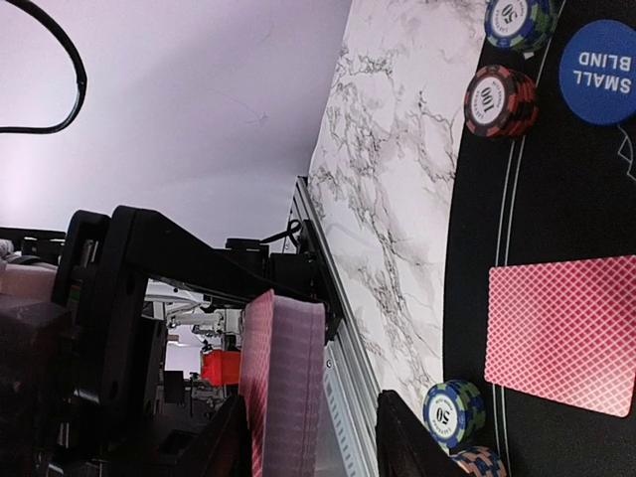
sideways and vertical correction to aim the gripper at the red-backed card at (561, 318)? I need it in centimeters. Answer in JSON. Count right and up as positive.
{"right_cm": 11.0, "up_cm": 0.2}
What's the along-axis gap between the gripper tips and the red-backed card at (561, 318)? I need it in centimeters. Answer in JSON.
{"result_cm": 3.0}
